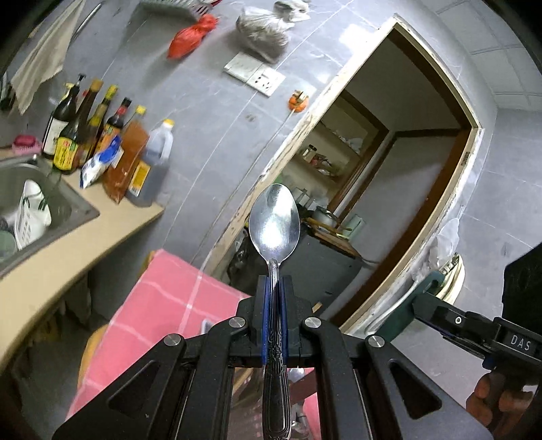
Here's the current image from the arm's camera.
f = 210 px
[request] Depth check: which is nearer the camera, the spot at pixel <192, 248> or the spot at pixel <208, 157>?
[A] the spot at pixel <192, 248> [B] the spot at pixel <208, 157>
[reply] [B]
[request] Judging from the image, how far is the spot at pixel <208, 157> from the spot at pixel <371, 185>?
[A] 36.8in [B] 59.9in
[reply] [B]
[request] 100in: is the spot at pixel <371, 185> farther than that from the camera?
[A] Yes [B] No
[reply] [B]
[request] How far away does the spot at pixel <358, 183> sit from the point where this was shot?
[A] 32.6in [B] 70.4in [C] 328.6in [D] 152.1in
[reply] [B]
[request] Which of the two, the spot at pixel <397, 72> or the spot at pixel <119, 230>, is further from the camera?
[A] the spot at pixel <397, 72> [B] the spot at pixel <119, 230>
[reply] [A]
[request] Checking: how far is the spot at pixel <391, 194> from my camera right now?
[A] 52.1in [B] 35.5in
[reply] [A]
